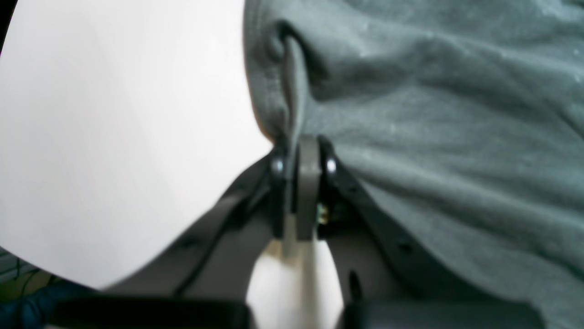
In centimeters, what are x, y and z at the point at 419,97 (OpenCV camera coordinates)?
(6.5, -3.7, 13.2)

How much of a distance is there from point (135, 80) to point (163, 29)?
0.083 ft

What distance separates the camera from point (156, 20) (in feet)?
0.352

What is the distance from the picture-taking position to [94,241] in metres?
0.115

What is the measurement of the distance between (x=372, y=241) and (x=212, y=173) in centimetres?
7.5

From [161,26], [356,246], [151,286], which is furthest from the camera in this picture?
[161,26]

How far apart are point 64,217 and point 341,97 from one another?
147mm

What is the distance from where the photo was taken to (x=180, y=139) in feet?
0.361

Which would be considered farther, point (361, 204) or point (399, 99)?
point (399, 99)

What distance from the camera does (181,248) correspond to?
0.061 meters

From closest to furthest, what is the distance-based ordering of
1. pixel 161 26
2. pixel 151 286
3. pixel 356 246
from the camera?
pixel 151 286
pixel 356 246
pixel 161 26

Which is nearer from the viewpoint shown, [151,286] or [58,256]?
[151,286]

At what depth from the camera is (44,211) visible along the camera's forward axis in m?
0.117

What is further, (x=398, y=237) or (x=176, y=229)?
(x=176, y=229)

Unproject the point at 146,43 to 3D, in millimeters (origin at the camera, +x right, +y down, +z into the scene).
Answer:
(-66, -54, 108)

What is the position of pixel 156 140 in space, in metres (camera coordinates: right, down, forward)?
(-0.063, -0.012, 0.110)

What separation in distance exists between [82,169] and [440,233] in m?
0.181

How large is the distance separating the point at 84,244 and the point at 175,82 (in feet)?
0.287

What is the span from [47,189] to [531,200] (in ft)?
0.798

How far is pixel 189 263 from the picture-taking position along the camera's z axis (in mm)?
56

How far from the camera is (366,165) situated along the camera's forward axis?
0.127m

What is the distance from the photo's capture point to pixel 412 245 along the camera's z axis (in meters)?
0.066

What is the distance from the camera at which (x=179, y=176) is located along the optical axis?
0.111 m
